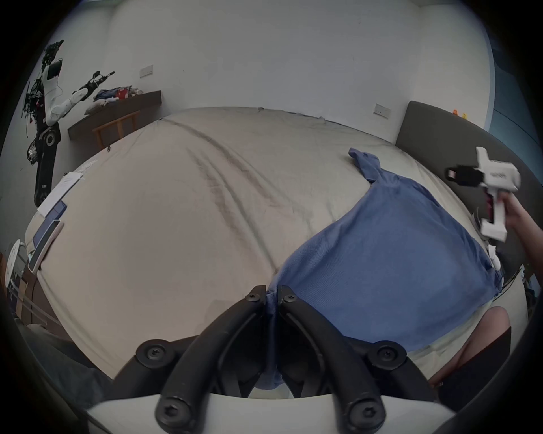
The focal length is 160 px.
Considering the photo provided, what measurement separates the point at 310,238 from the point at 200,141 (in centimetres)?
43.9

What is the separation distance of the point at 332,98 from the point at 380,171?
102.7cm

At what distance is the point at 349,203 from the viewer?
0.924 ft

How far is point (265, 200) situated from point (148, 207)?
19.9 cm

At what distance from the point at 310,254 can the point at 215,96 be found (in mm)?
1429

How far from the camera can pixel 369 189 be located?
12.41 inches

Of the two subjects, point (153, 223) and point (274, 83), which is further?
point (274, 83)

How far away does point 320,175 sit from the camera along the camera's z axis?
34.6 cm

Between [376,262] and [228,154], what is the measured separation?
0.382 metres

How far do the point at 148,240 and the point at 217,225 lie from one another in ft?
0.334

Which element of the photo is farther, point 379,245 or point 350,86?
point 350,86

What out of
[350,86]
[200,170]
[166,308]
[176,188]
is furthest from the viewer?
[350,86]

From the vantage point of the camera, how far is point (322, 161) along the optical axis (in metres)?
0.409

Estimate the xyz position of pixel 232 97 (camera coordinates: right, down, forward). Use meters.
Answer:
(-0.314, -0.967, 1.037)

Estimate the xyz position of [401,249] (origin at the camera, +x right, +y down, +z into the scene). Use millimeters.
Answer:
(211, 52, 203)

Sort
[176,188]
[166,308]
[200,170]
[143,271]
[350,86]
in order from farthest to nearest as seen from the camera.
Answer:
[350,86] → [200,170] → [176,188] → [143,271] → [166,308]

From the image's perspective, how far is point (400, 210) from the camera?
0.274 metres

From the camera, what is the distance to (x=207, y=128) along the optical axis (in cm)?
54.5

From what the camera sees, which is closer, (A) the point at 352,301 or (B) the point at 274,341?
(B) the point at 274,341

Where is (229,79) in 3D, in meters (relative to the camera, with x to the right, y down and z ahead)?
(-0.329, -1.087, 0.927)

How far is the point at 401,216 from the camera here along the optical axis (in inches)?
10.21

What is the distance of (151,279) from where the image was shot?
0.141m

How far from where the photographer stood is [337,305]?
14.4cm
